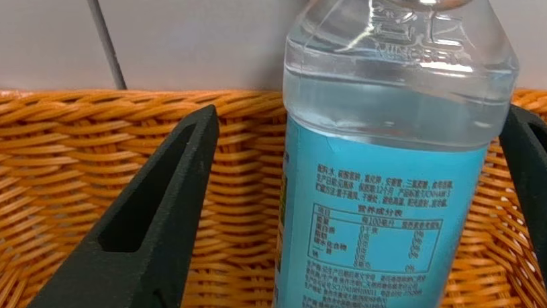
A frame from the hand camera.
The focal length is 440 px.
Find the depth of the blue label at (389,196). -> 0.106 meters
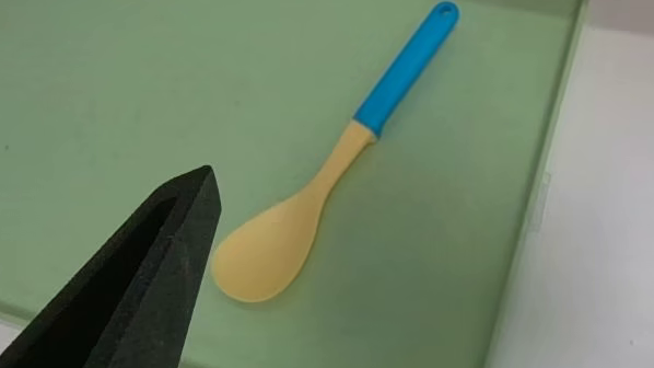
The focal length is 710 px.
Find the depth of the point at (615,322). -> 0.295 meters
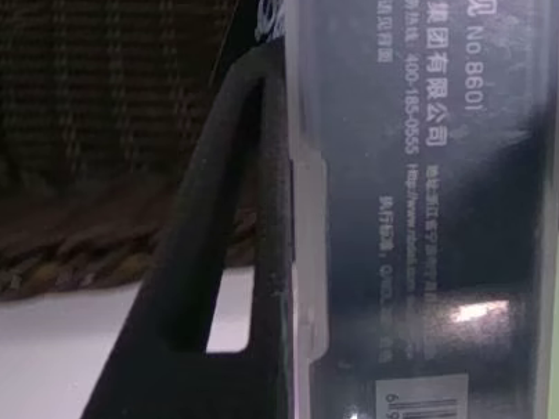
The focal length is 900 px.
Find the depth of the point at (217,416). -> 0.092 meters
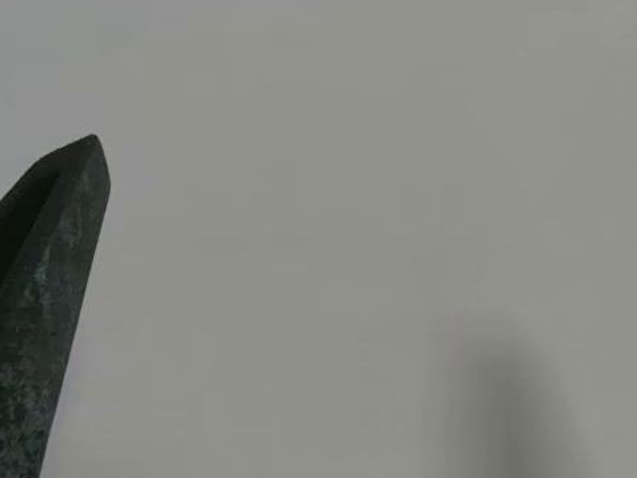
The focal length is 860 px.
Find the depth of the point at (561,108). -> 0.232 meters
